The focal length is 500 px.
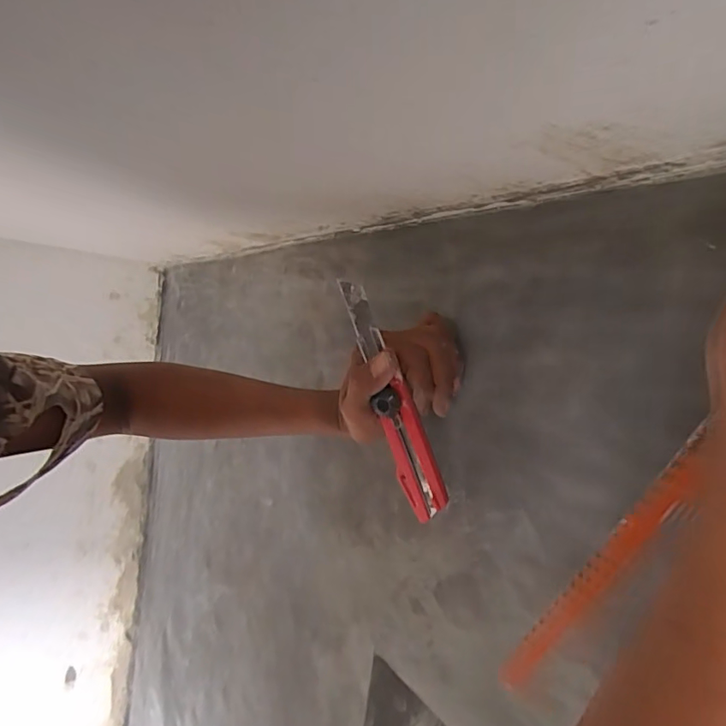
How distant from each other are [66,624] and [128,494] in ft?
0.951

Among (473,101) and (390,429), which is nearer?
(473,101)

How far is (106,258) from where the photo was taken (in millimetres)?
1060

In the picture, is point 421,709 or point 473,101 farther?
point 421,709

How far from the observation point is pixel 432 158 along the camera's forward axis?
0.932 feet

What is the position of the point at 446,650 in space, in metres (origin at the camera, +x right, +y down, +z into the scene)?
(0.062, 0.213, 0.372)

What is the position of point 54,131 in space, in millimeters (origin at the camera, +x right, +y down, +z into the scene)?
(-218, -163, 354)

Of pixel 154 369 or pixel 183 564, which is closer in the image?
pixel 154 369

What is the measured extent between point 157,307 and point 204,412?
75.9cm

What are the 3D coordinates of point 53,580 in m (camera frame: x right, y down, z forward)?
(-0.642, 0.452, 1.040)

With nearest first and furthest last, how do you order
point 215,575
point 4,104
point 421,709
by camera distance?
1. point 4,104
2. point 421,709
3. point 215,575

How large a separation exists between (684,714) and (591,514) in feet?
0.511

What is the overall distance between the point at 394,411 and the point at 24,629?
3.611 ft

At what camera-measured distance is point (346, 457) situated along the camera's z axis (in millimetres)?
493

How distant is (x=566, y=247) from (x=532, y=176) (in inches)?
1.95

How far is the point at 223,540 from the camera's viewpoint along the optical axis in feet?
2.530

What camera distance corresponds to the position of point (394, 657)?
41.9 centimetres

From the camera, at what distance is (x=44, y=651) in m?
1.056

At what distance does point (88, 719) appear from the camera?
1.140 metres

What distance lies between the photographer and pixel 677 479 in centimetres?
21.7

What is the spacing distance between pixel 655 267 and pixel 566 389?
0.083 m

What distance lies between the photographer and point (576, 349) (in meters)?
0.304

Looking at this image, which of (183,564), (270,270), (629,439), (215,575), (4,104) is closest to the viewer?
(629,439)
